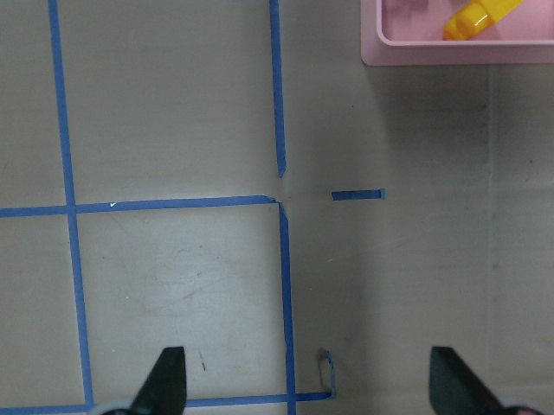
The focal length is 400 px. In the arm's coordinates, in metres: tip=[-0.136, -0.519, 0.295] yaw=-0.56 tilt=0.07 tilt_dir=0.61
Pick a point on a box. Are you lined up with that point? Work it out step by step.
Box: at (433, 54)
Where the gripper would land: (285, 245)
Gap right in the image: about 0.150 m
Gap up in the image: about 0.196 m
Image right, in the arm's axes = (cos(yaw), sin(yaw)) = (cos(-0.56), sin(-0.56)) = (0.847, -0.531)
Image up, in the arm's axes = (-sin(yaw), cos(yaw)) = (0.531, 0.847)
Move = gap right * image right + gap up * image up = 0.150 * (0.847, -0.531) + 0.196 * (0.531, 0.847) = (0.231, 0.086) m
Goal = tip + move = (-0.136, -0.519) + (0.231, 0.086) = (0.095, -0.433) m
Length of the move = sqrt(0.231^2 + 0.086^2) = 0.246 m
Lined up (within 0.02 m)? 0.246 >= 0.02, so no
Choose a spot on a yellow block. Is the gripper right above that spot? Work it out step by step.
Yellow block: at (480, 19)
Where the gripper would land: (285, 245)
Gap right in the image: about 0.196 m
Gap up in the image: about 0.229 m
Image right, in the arm's axes = (cos(yaw), sin(yaw)) = (cos(-0.56), sin(-0.56)) = (0.847, -0.531)
Image up, in the arm's axes = (-sin(yaw), cos(yaw)) = (0.531, 0.847)
Move = gap right * image right + gap up * image up = 0.196 * (0.847, -0.531) + 0.229 * (0.531, 0.847) = (0.288, 0.090) m
Goal = tip + move = (-0.136, -0.519) + (0.288, 0.090) = (0.152, -0.429) m
Length of the move = sqrt(0.288^2 + 0.090^2) = 0.302 m
Lined up (within 0.02 m)? 0.302 >= 0.02, so no
